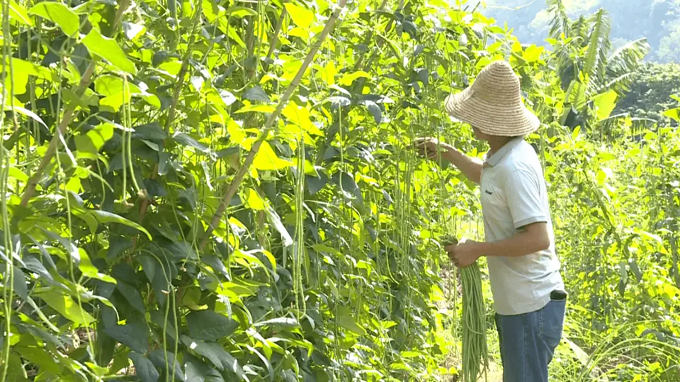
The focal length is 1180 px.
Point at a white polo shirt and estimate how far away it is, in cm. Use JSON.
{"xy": [506, 220], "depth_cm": 448.4}
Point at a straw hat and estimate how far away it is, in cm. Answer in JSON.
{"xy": [493, 103], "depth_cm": 444.0}
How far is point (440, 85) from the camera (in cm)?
460.5
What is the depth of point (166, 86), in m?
3.12
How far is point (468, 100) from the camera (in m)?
4.46
